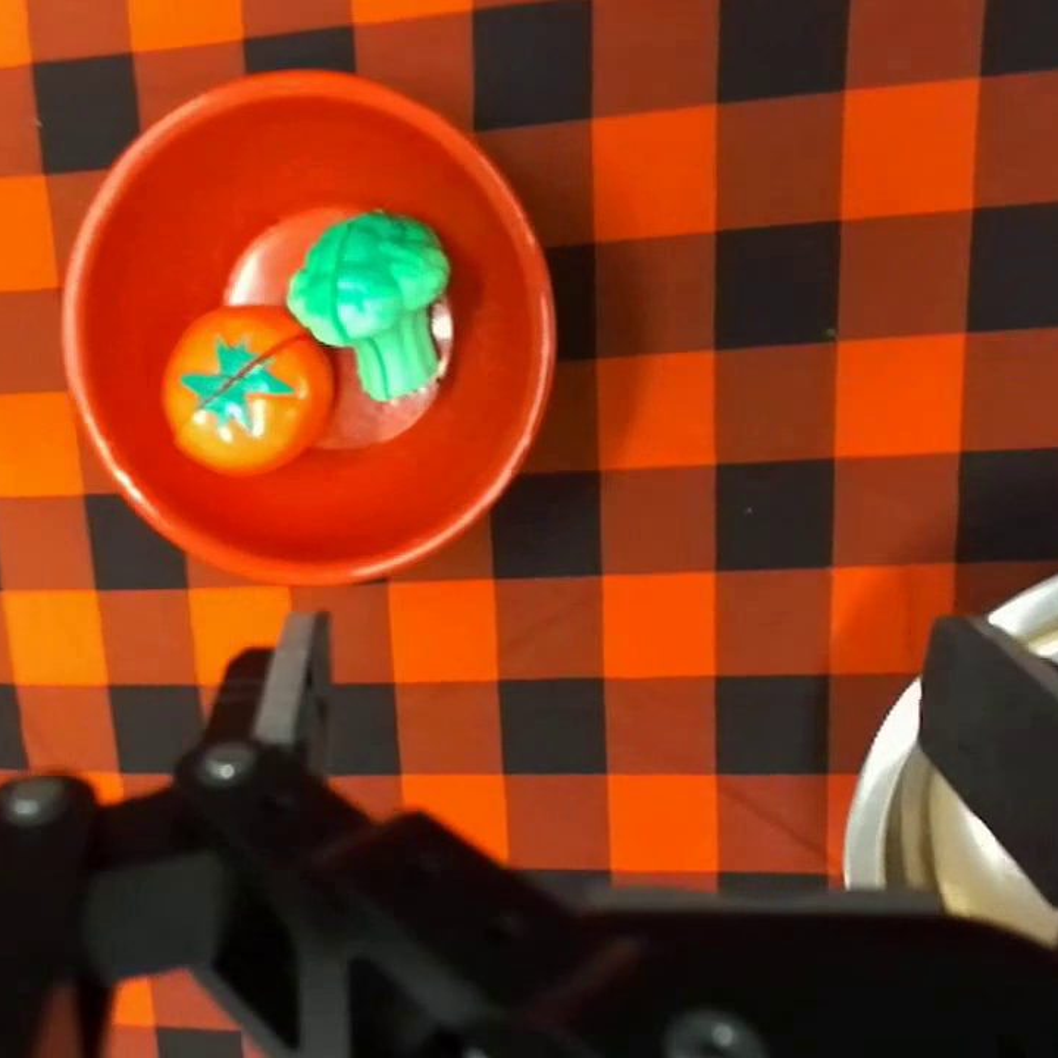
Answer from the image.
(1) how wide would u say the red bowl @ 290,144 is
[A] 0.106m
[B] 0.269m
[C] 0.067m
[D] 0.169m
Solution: D
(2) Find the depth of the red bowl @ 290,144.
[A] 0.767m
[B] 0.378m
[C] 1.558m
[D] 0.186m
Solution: B
